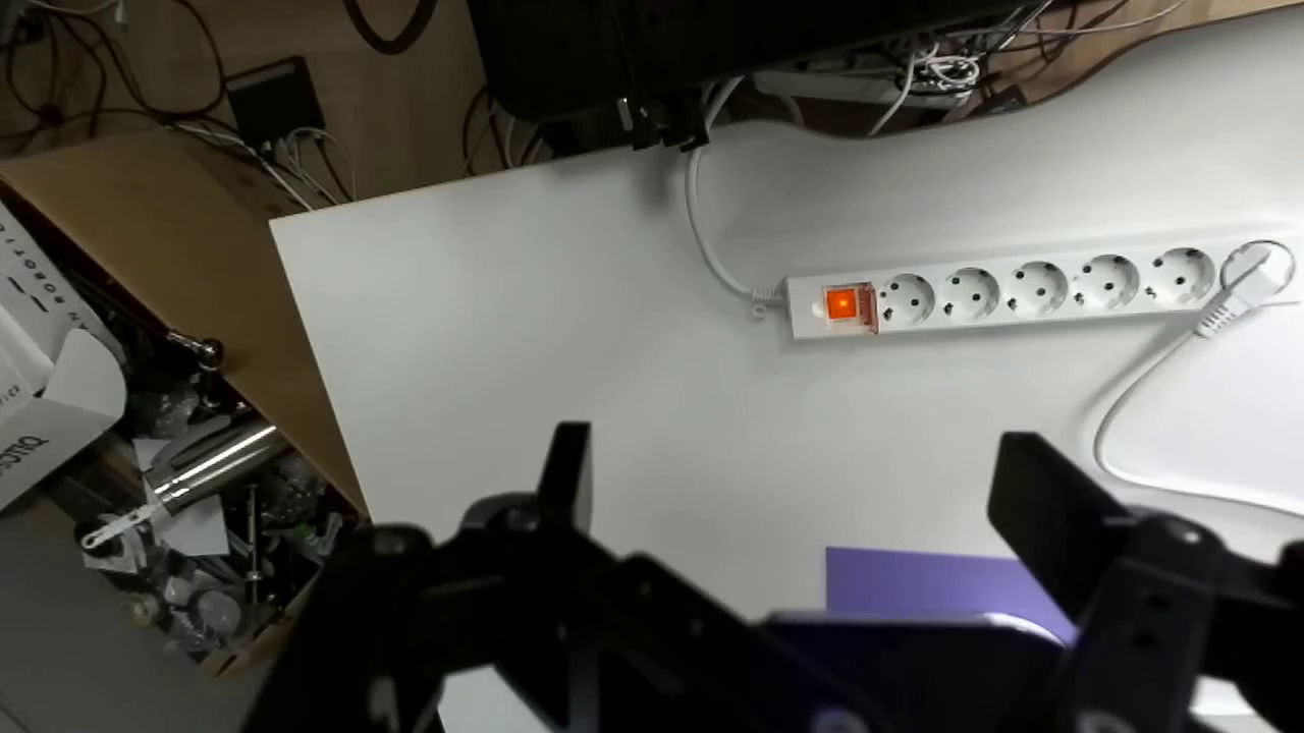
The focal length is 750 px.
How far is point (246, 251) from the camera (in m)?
1.507
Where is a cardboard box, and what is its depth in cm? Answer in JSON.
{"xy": [147, 202], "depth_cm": 140.3}
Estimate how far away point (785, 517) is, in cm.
66.4
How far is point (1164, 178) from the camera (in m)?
0.503
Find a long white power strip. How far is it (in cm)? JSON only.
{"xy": [1116, 278], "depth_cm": 51.2}
